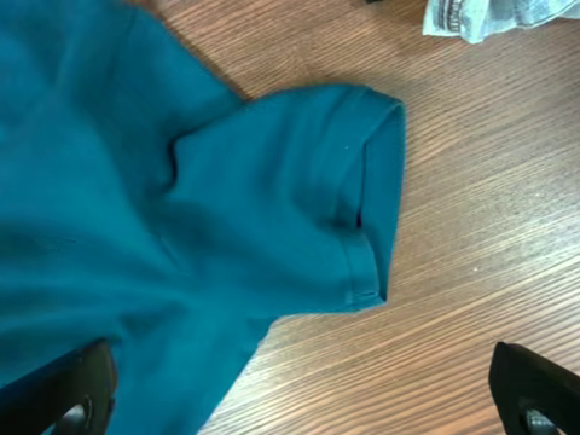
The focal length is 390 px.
Where's the cloth at 161,213 relative to the claw, left or right? Tell me briefly.
Compared with the jaws, the cloth at 161,213 is off to the left.
Tool tip moves 40 centimeters along its heading. Still short of the cloth at 161,213 afterwards?
Nope
